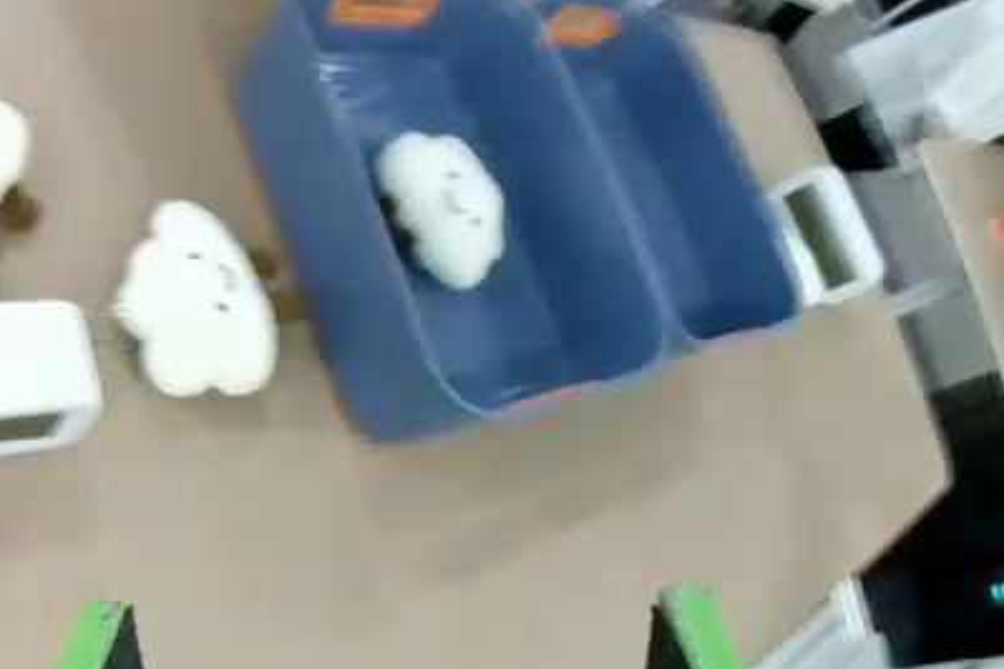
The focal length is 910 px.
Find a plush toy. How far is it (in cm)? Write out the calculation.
Pixel: (446, 207)
Edges: (411, 133), (483, 277)
Size in the image = √((483 - 411)² + (277 - 133)²) = 161 px
Physical size ≈ 9.8 cm
Depth = focal length × physical size / size in the image = 910 × 9.8 / 161 = 55.4 cm
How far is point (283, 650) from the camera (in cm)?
45.0
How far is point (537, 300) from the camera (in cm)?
61.9
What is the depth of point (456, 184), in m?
0.536
